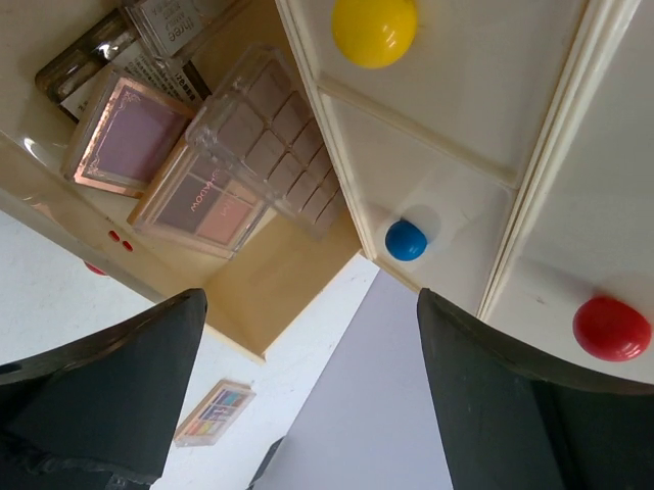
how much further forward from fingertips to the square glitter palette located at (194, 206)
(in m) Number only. 0.055
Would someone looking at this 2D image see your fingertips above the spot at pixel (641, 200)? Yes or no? no
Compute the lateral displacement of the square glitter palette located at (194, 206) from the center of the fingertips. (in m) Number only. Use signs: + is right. -0.057
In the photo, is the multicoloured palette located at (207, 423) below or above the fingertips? below
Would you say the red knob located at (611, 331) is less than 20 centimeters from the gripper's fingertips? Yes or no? yes
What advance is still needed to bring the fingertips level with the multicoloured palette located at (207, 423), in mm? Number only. 38
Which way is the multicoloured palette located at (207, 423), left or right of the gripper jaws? left
